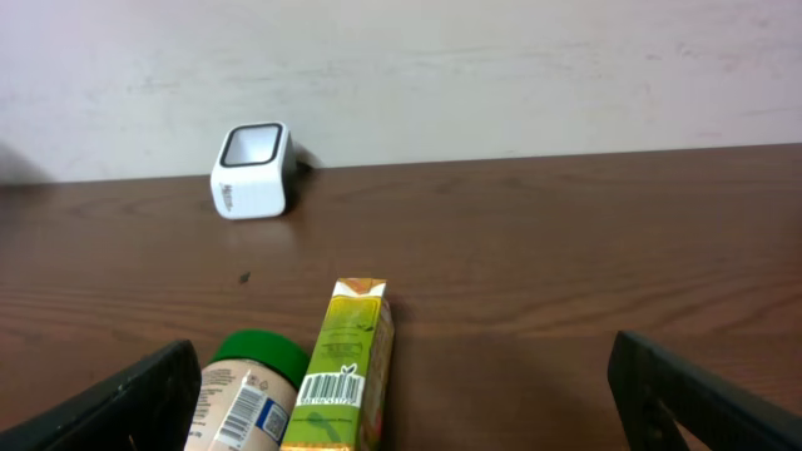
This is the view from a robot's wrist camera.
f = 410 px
Would a gripper starting at the left edge of the image have less or more risk of hitting the green-lidded jar seen at 255,371 than one at the right edge? Answer in JSON.
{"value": "more"}
Would rotating the camera to the left push the green-lidded jar seen at 255,371 further from the centre of view? Answer in JSON.
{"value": "no"}
Turning the image 90 degrees clockwise, in which half would the green lid seen at 263,346 land, bottom or top? Answer in JSON.
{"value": "top"}
